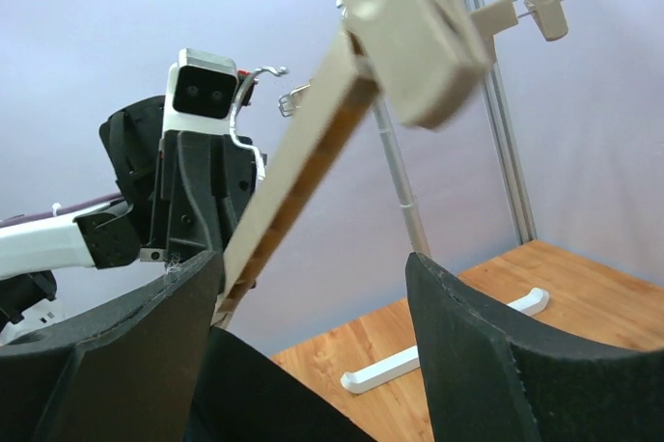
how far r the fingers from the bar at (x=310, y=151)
Roughly 4.0 cm.
